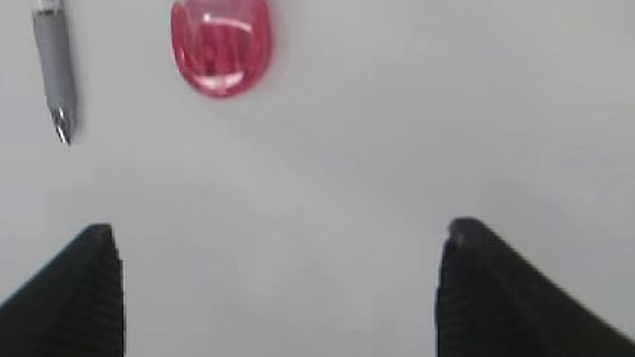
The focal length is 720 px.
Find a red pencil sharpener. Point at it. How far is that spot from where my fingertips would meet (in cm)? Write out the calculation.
Where the fingertips would meet: pixel (275, 242), depth ≈ 12.1 cm
Red pencil sharpener: pixel (222, 40), depth ≈ 27.4 cm
Ahead = object depth − fingertip depth = 27.4 − 12.1 = 15.3 cm
Right of the fingertips ≈ -2.1 cm
Down from the fingertips ≈ -4.5 cm
Distance = √(ahead² + right² + down²) = √(15.3² + (-2.1)² + (-4.5)²) = 16.1 cm
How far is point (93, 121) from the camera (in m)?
0.307
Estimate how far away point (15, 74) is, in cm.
31.2
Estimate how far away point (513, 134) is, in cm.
27.1
